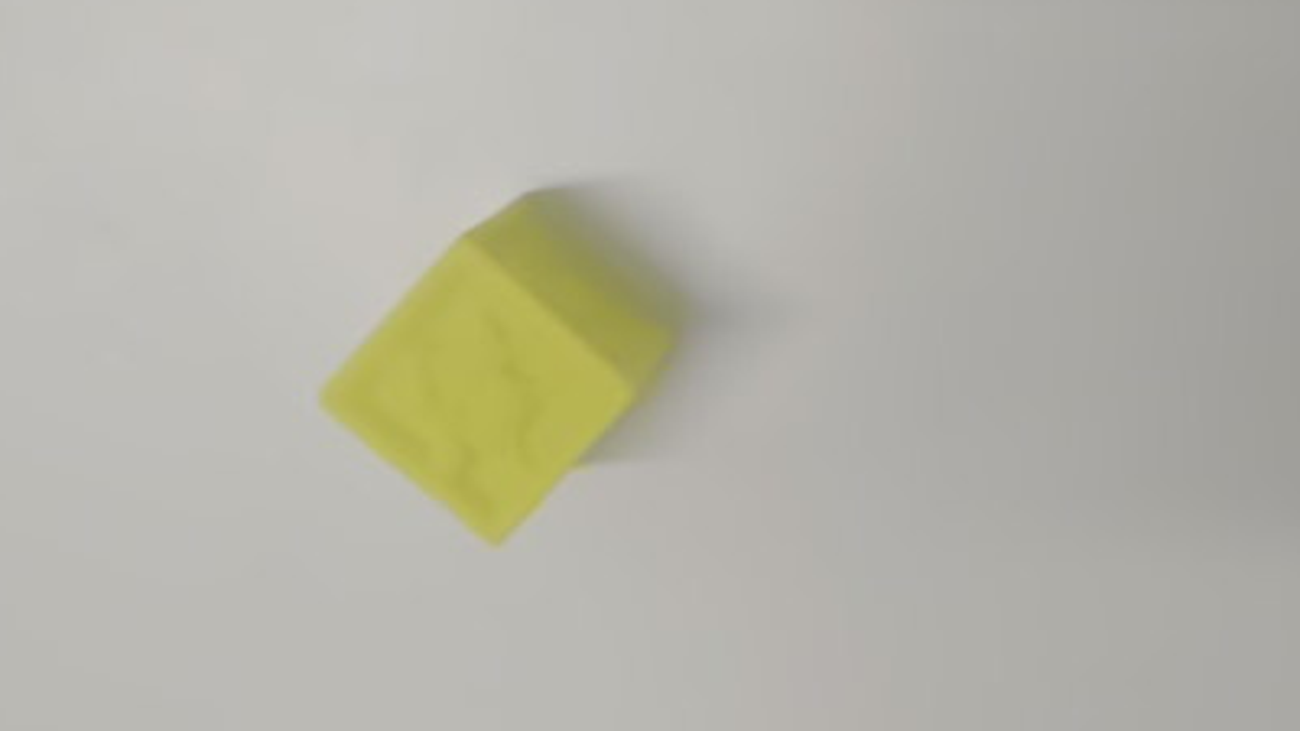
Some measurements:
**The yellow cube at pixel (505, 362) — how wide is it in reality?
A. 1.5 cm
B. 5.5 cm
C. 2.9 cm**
B. 5.5 cm

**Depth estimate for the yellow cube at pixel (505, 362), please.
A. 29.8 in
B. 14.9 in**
B. 14.9 in

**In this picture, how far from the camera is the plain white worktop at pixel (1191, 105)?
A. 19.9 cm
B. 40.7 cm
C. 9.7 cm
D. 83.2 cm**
B. 40.7 cm

